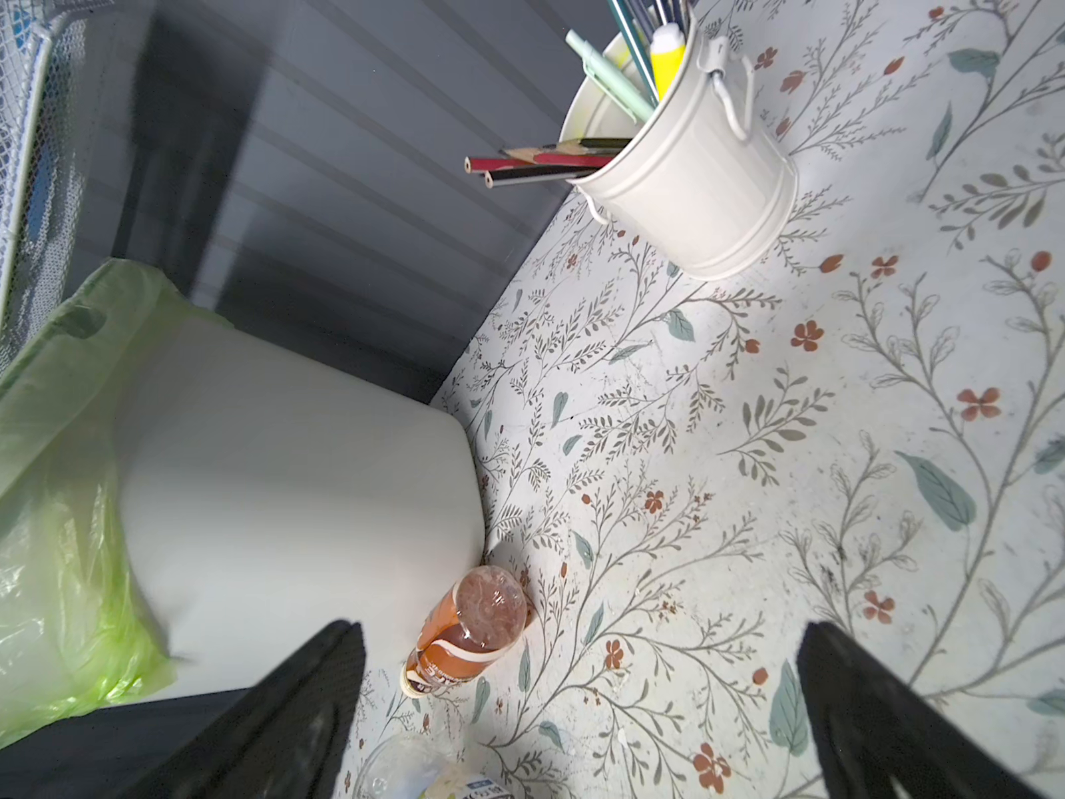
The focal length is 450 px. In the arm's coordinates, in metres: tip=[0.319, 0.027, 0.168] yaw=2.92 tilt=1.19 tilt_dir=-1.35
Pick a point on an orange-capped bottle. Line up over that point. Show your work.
Orange-capped bottle: pixel (474, 622)
Going straight down, the gripper lands at: (853, 654)
Error right in the picture ~ -0.214 m
Error up in the picture ~ 0.022 m
Picture right, in the arm's axes = (cos(yaw), sin(yaw)) = (cos(2.92), sin(2.92)) = (-0.976, 0.220)
Picture up, in the arm's axes = (-sin(yaw), cos(yaw)) = (-0.220, -0.976)
Move = error right * picture right + error up * picture up = -0.214 * (-0.976, 0.220) + 0.022 * (-0.220, -0.976) = (0.204, -0.069) m
New position = tip + move = (0.319, 0.027) + (0.204, -0.069) = (0.523, -0.042) m
Length of the move = sqrt(0.204**2 + (-0.069)**2) = 0.215 m
Lined up already (within 0.02 m)? 0.215 >= 0.02, so no
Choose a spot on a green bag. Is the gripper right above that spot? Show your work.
Green bag: pixel (66, 653)
Going straight down, the gripper lands at: (853, 654)
Error right in the picture ~ -0.290 m
Error up in the picture ~ 0.004 m
Picture right, in the arm's axes = (cos(yaw), sin(yaw)) = (cos(2.92), sin(2.92)) = (-0.976, 0.220)
Picture up, in the arm's axes = (-sin(yaw), cos(yaw)) = (-0.220, -0.976)
Move = error right * picture right + error up * picture up = -0.290 * (-0.976, 0.220) + 0.004 * (-0.220, -0.976) = (0.282, -0.068) m
New position = tip + move = (0.319, 0.027) + (0.282, -0.068) = (0.601, -0.041) m
Length of the move = sqrt(0.282**2 + (-0.068)**2) = 0.290 m
Lined up (within 0.02 m)? 0.290 >= 0.02, so no
